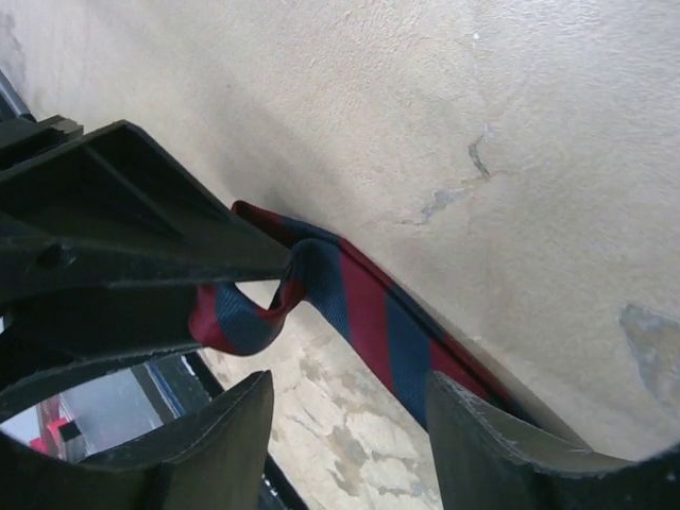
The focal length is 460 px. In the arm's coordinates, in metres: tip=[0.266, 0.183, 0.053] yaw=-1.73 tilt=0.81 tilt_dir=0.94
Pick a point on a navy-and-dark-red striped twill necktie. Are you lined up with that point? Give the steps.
Navy-and-dark-red striped twill necktie: at (406, 347)
Where the gripper would land if lowered vertically: (424, 322)
Offset right in the picture ≈ -0.005 m
Offset up in the picture ≈ -0.012 m
Picture right, in the arm's axes = (cos(yaw), sin(yaw)) = (cos(-1.73), sin(-1.73)) = (-0.159, -0.987)
Picture up, in the arm's axes = (-sin(yaw), cos(yaw)) = (0.987, -0.159)
Move = offset right × picture right + offset up × picture up = -0.005 × (-0.159, -0.987) + (-0.012) × (0.987, -0.159) = (-0.011, 0.007) m
Goal = tip + move = (0.266, 0.183) + (-0.011, 0.007) = (0.255, 0.190) m
Length of the move = √((-0.011)² + 0.007²) = 0.013 m
Lined up (within 0.02 m)? 0.013 < 0.02, so yes
